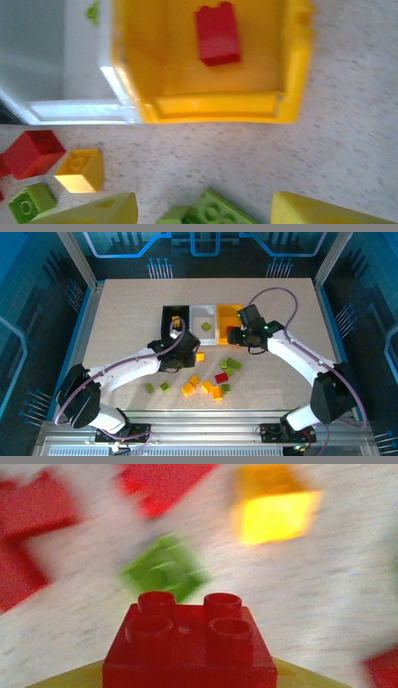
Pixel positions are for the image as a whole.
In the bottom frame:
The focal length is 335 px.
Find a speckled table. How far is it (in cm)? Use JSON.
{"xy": [320, 594], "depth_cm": 19.6}
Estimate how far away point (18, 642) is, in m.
0.17
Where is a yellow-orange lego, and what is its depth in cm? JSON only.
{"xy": [273, 504], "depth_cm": 16.2}
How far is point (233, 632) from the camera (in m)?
0.07
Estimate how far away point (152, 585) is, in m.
0.16
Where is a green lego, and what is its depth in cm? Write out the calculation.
Pixel: (163, 567)
Edges: (145, 551), (185, 599)
Span in pixels = sqrt((185 - 145)**2 + (599 - 551)**2) = 62 px
Physical span ~ 3.0 cm
Depth = focal length * physical span / span in pixels = 335 * 3.0 / 62 = 16.2 cm
